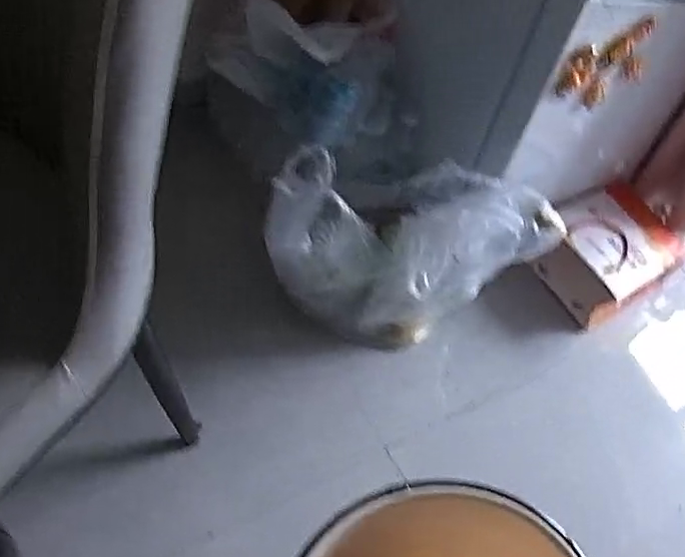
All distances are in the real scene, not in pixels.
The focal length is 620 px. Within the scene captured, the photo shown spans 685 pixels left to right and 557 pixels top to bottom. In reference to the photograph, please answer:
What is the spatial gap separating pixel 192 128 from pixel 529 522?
100.1 centimetres

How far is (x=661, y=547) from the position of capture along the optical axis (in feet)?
2.618

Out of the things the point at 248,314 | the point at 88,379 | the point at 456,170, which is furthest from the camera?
the point at 248,314

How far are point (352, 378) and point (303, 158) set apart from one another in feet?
1.071

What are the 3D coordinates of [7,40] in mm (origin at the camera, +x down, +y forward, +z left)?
(-222, 454, 291)

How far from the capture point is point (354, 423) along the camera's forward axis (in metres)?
0.859

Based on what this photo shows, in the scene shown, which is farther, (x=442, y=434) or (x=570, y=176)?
(x=570, y=176)

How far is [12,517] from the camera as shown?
699 millimetres

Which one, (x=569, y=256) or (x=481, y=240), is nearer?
(x=481, y=240)

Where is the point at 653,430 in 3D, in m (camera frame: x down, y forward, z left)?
(0.241, 0.927, -0.526)

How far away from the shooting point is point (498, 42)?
78.9cm

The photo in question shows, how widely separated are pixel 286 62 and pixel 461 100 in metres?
0.260

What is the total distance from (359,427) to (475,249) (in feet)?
0.973

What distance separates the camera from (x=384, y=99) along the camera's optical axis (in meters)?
0.907

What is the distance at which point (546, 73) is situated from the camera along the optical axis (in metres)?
0.742

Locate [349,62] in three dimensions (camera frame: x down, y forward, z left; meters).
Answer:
(-0.306, 0.834, -0.003)

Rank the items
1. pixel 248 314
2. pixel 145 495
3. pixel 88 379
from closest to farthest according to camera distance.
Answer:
pixel 88 379 < pixel 145 495 < pixel 248 314

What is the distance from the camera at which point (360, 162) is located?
0.908 meters

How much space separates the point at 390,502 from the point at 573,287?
740 mm

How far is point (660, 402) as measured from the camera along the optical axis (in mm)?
966

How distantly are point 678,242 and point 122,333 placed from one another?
3.367 ft

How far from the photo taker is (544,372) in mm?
963

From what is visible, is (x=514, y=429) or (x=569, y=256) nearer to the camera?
(x=514, y=429)
